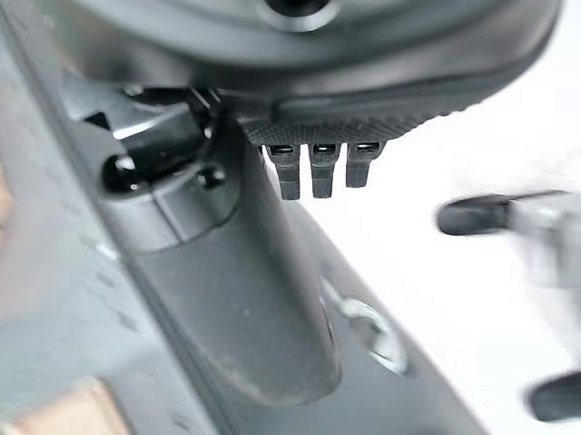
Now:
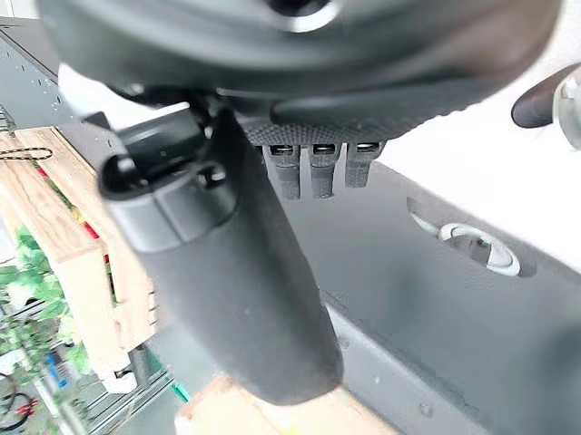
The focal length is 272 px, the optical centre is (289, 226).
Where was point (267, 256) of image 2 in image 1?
on the gripper
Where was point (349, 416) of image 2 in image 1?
out of view
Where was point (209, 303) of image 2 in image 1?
moved
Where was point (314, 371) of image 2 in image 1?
on the gripper
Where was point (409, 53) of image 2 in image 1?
on the gripper
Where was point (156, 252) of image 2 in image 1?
on the gripper
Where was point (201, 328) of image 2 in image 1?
on the gripper
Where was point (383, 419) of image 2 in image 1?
out of view
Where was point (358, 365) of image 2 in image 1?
out of view
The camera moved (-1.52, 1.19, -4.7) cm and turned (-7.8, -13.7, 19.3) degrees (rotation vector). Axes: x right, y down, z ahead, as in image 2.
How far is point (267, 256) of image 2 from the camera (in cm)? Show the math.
In image 1: it moves with the camera, so can't triangulate
Depth ≈ 7.1 cm
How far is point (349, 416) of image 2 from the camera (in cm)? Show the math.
In image 1: out of view, so can't triangulate
Depth ≈ 31.7 cm
